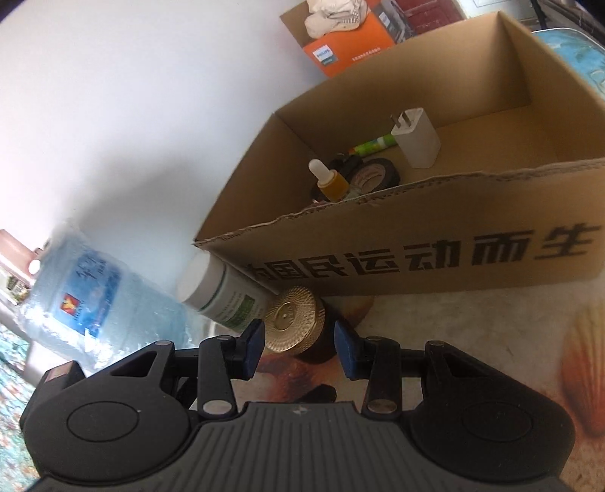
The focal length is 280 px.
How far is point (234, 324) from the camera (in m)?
0.231
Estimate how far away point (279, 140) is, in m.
0.328
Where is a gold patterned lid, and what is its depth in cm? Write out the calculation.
Location: (295, 318)
Endpoints: (270, 350), (314, 296)
Apparent size = sqrt((314 - 270)^2 + (350 - 296)^2) = 70 px
Real size ≈ 5.3 cm
Distance = focal length * real size / apparent size = 280 * 5.3 / 70 = 21.2 cm
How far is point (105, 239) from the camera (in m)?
0.640
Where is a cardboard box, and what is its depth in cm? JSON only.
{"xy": [498, 214], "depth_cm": 9.5}
